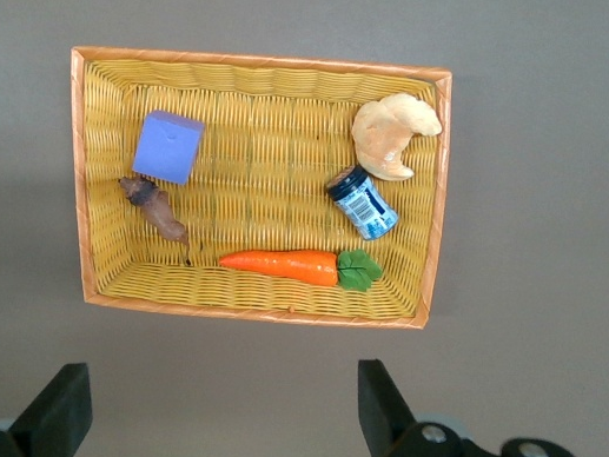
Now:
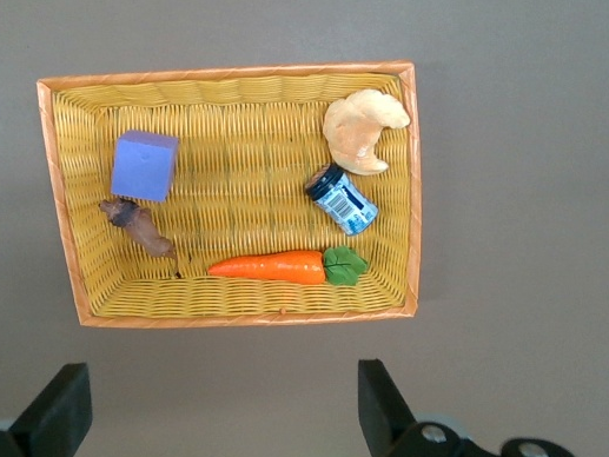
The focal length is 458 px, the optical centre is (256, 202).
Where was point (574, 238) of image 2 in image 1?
[590, 267]
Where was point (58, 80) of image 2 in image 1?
[93, 50]
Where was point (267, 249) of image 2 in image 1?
[281, 245]
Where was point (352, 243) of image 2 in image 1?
[367, 248]
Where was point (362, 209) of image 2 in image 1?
[383, 214]
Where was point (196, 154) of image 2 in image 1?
[220, 142]
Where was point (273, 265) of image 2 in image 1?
[286, 262]
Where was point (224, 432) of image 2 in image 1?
[215, 429]
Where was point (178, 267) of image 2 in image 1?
[188, 255]
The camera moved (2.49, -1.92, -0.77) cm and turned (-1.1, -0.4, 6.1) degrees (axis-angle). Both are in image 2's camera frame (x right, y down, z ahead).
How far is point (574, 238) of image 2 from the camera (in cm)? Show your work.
In image 1: (590, 267)
Lens distortion: small
With the camera's turn undone = (590, 267) rotated by (1.1, 0.4, -6.1) degrees = (599, 222)
Disparity in x = 599 - 574 = 25 px
Pixels from centre = 599 - 256 = 343 px
Depth = (focal length * move right - pixels from centre * move ahead) / disparity = (458 * 2.49 - 343 * (-0.77)) / 25 = (1140.42 - (-264.11)) / 25 = 1404.53 / 25 = 56.2 cm
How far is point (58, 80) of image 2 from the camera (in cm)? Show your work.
In image 1: (93, 50)
Lens distortion: small
With the camera's turn undone = (93, 50) rotated by (1.1, 0.4, -6.1) degrees = (80, 59)
Disparity in x = 80 - 58 = 22 px
Pixels from centre = 80 - 256 = -176 px
Depth = (focal length * move right - pixels from centre * move ahead) / disparity = (458 * 2.49 - (-176) * (-0.77)) / 22 = (1140.42 - 135.52) / 22 = 1004.9 / 22 = 45.7 cm
